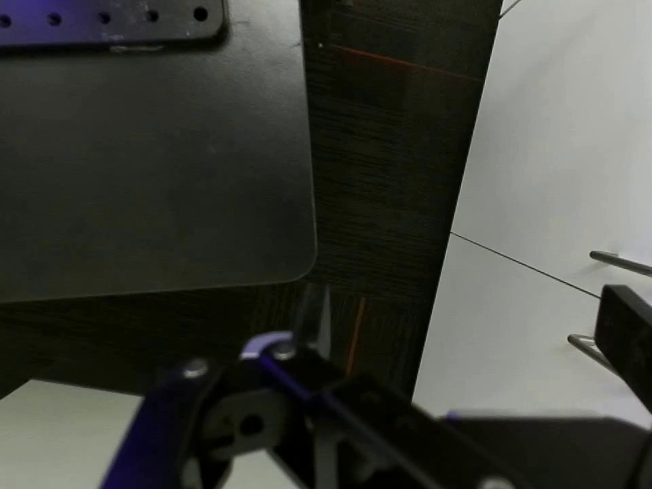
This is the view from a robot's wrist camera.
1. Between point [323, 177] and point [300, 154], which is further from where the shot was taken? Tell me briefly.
Point [323, 177] is more distant.
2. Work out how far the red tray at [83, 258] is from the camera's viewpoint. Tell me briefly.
This image doesn't seem to have a red tray in it.
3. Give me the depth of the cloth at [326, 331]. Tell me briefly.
I don't see any cloth in this image.
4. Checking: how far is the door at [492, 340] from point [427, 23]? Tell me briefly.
roughly 0.802 metres
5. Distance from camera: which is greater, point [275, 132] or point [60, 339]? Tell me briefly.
Point [60, 339] lies farther out.
